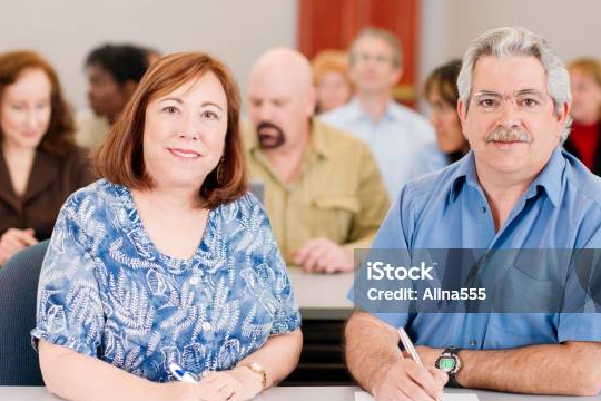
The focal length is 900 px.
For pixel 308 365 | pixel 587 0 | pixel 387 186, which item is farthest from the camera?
pixel 587 0

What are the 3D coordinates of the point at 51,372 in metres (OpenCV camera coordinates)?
(-0.46, 0.32, 1.67)

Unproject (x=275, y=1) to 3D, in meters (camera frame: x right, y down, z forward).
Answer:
(-0.21, -1.66, 7.50)

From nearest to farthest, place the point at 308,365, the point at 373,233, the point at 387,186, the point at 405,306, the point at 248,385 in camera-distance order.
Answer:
1. the point at 248,385
2. the point at 405,306
3. the point at 308,365
4. the point at 373,233
5. the point at 387,186

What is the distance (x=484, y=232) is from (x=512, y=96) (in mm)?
303

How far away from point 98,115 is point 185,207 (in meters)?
2.84

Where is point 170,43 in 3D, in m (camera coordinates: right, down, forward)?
(-1.07, -1.29, 7.41)

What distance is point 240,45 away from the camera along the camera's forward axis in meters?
7.44

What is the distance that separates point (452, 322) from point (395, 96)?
5.64 meters

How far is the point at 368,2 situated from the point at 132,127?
19.9 ft

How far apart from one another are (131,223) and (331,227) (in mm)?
1684

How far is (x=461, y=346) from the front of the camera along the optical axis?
6.37ft

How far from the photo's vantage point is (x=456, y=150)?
3401 millimetres

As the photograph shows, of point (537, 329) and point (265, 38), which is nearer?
point (537, 329)

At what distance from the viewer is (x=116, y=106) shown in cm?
452

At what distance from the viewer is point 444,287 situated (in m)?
2.01

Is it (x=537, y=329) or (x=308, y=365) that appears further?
(x=308, y=365)

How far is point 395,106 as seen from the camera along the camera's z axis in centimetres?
524

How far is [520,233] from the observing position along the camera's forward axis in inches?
76.1

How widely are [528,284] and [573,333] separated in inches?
6.5

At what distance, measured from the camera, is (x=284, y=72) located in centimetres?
367

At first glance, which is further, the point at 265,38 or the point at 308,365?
the point at 265,38

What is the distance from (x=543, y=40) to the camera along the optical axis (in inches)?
76.6
